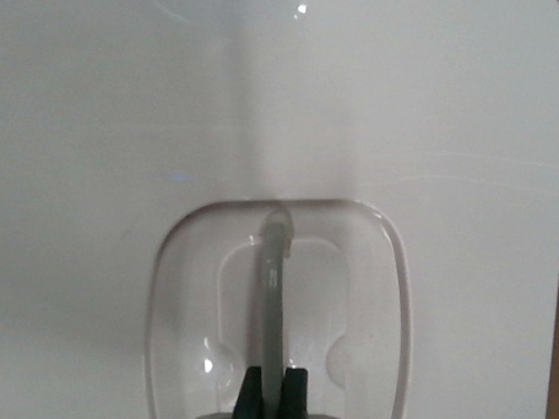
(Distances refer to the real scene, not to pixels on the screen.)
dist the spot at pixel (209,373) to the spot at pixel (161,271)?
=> 1.7 inches
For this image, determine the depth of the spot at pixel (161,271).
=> 7.1 inches
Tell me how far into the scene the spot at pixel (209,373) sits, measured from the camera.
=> 7.2 inches
